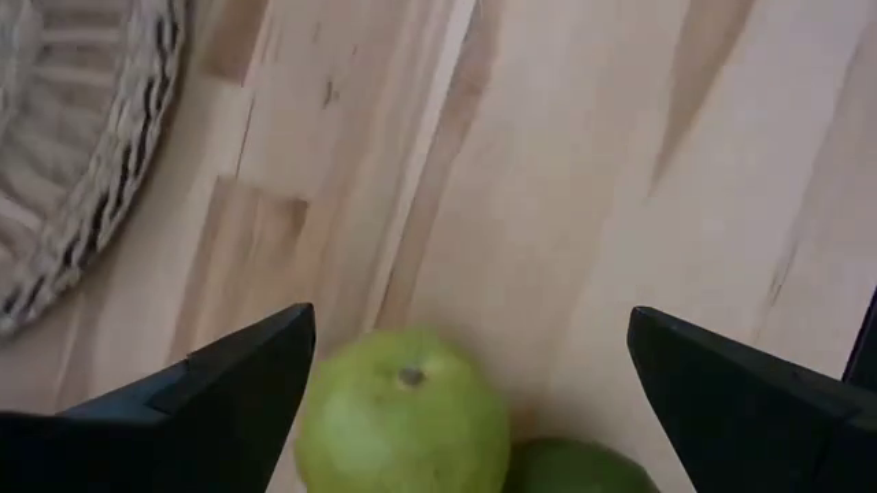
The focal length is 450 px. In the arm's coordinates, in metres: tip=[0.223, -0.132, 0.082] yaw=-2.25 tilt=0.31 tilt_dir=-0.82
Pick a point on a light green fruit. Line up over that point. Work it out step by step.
Light green fruit: at (402, 411)
Spot straight below the gripper: (454, 283)
Offset right in the image: about -0.022 m
Offset up in the image: about -0.040 m
Image right, in the arm's axes = (cos(yaw), sin(yaw)) = (cos(-2.25), sin(-2.25)) = (-0.628, -0.778)
Image up, in the arm's axes = (-sin(yaw), cos(yaw)) = (0.778, -0.628)
Move = offset right * image right + offset up * image up = -0.022 * (-0.628, -0.778) + (-0.040) * (0.778, -0.628) = (-0.017, 0.042) m
Goal = tip + move = (0.223, -0.132) + (-0.017, 0.042) = (0.206, -0.090) m
Length of the move = sqrt((-0.017)^2 + 0.042^2) = 0.045 m
Lined up before the move (within 0.02 m)? 0.045 >= 0.02, so no
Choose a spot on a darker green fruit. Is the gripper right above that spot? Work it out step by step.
Darker green fruit: at (576, 469)
Spot straight below the gripper: (454, 283)
Offset right in the image: about 0.046 m
Offset up in the image: about -0.072 m
Image right, in the arm's axes = (cos(yaw), sin(yaw)) = (cos(-2.25), sin(-2.25)) = (-0.628, -0.778)
Image up, in the arm's axes = (-sin(yaw), cos(yaw)) = (0.778, -0.628)
Move = offset right * image right + offset up * image up = 0.046 * (-0.628, -0.778) + (-0.072) * (0.778, -0.628) = (-0.085, 0.009) m
Goal = tip + move = (0.223, -0.132) + (-0.085, 0.009) = (0.138, -0.123) m
Length of the move = sqrt((-0.085)^2 + 0.009^2) = 0.085 m
Lined up (within 0.02 m)? 0.085 >= 0.02, so no
